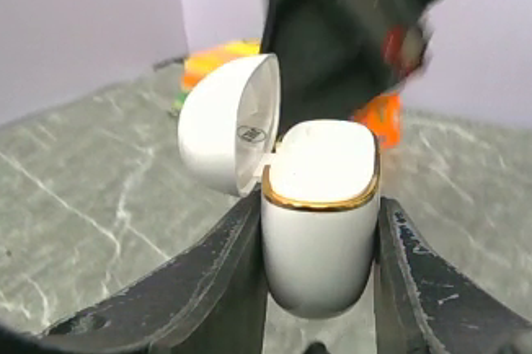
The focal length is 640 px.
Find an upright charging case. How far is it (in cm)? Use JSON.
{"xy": [319, 227], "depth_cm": 11.3}
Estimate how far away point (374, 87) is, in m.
0.276
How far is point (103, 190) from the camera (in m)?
0.660
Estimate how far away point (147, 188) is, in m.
0.663
